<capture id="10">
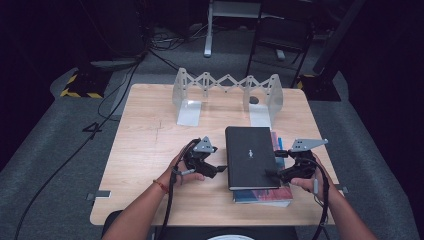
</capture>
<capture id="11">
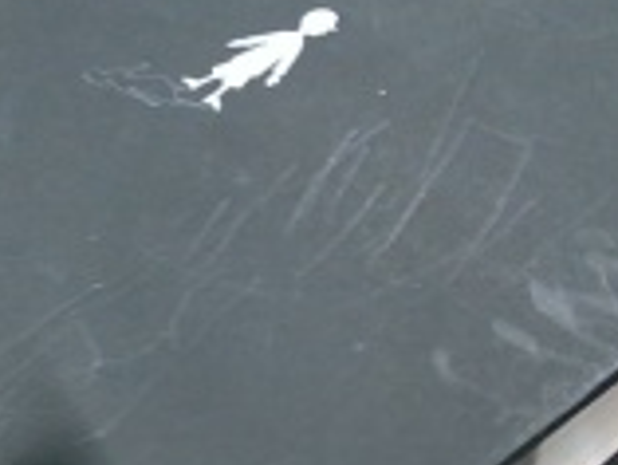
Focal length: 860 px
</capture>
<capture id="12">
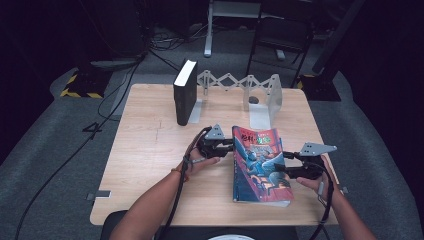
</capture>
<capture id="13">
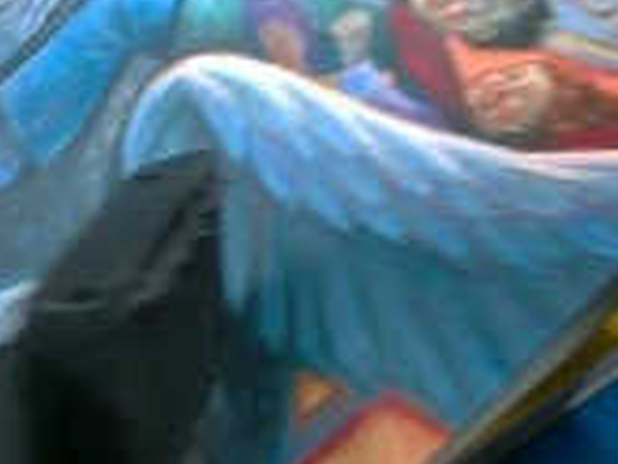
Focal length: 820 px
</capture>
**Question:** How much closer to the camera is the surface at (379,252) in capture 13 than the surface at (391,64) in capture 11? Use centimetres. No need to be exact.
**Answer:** 3 centimetres

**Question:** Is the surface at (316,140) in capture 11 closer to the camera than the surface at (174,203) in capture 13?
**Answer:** no

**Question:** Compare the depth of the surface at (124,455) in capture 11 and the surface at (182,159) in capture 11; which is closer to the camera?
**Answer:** the surface at (124,455) in capture 11

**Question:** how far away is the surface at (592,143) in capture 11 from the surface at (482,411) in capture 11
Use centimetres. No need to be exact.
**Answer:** roughly 5 centimetres

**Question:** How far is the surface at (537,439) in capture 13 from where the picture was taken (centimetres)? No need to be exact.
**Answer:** roughly 12 centimetres

